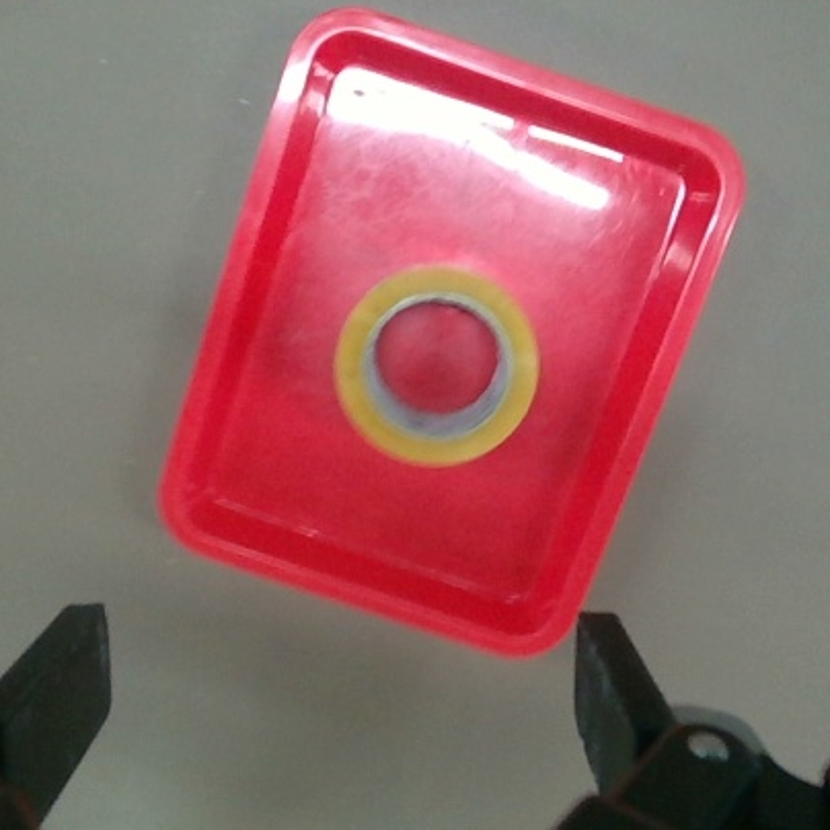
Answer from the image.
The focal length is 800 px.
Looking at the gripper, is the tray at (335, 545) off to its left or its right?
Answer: left
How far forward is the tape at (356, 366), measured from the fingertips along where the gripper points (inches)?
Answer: 12.5
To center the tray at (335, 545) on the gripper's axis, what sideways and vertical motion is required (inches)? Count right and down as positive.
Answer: (-1.1, 4.4)
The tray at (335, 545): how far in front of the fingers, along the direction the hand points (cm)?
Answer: 33.4
